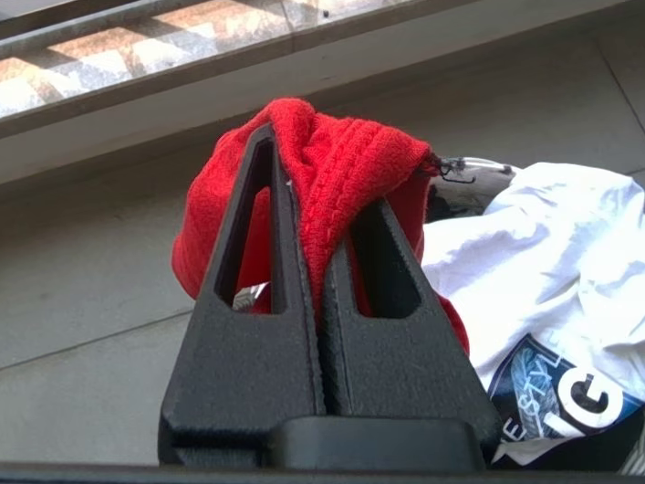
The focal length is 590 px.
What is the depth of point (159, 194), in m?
0.911
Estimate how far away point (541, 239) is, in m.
0.508
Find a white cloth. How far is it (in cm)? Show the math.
Pixel: (547, 268)
Edge pixels: (517, 175), (616, 421)
Span in the image = sqrt((616 - 517)^2 + (421 - 175)^2) = 265 px
Actual span ≈ 21.2 cm
Depth = focal length * actual span / span in the image = 590 * 21.2 / 265 = 47.2 cm
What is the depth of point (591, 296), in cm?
49.0
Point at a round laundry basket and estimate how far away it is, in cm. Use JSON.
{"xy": [470, 181], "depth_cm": 55.8}
